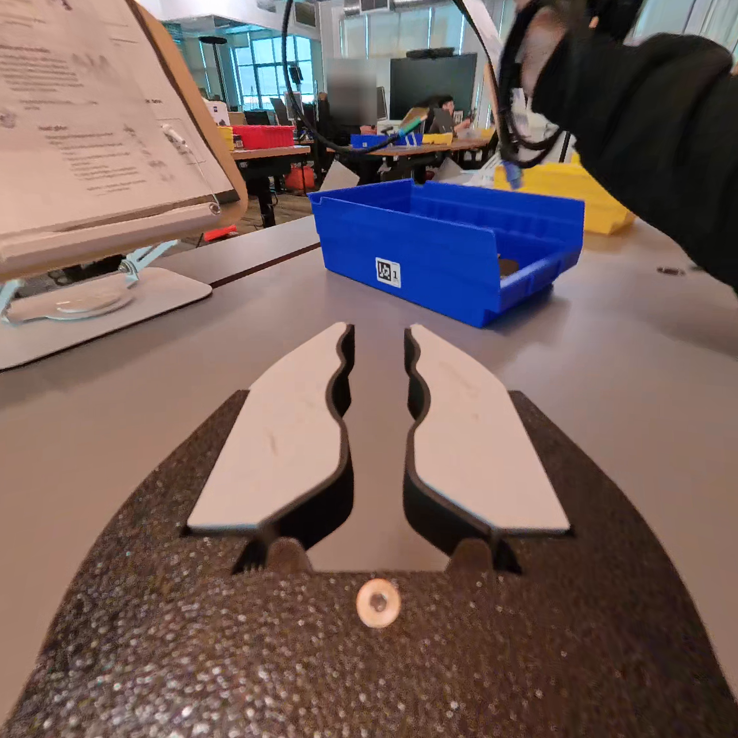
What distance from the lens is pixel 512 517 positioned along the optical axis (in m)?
0.064

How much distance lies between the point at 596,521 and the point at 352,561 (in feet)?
0.476

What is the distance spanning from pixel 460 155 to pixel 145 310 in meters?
4.968

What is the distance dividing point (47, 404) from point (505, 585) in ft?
1.169

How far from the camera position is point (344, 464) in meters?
0.075

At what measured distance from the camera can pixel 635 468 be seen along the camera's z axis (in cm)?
22.0

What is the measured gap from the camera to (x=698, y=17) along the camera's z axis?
4.375 metres

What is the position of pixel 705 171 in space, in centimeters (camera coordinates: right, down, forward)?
(26.9, -15.9, 27.0)

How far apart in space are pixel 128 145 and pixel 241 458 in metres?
0.404

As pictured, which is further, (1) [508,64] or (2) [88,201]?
(1) [508,64]

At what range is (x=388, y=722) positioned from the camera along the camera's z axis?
0.041 m

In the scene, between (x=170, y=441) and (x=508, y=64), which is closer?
(x=170, y=441)

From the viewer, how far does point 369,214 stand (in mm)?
400

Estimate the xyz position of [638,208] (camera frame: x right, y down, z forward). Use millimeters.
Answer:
(255, -153, 323)

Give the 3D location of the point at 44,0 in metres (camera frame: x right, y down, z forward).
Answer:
(-0.276, -0.315, 0.305)

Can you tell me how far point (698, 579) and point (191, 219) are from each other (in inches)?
18.12

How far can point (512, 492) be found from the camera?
68mm

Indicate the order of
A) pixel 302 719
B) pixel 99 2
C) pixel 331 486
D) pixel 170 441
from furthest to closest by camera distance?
pixel 99 2 → pixel 170 441 → pixel 331 486 → pixel 302 719

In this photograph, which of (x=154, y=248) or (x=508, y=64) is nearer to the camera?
(x=508, y=64)

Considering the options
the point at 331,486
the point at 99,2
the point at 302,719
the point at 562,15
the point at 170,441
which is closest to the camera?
the point at 302,719

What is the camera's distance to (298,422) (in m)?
0.084

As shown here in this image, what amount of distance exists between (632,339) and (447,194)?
1.116 feet

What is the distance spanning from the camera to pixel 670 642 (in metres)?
0.048
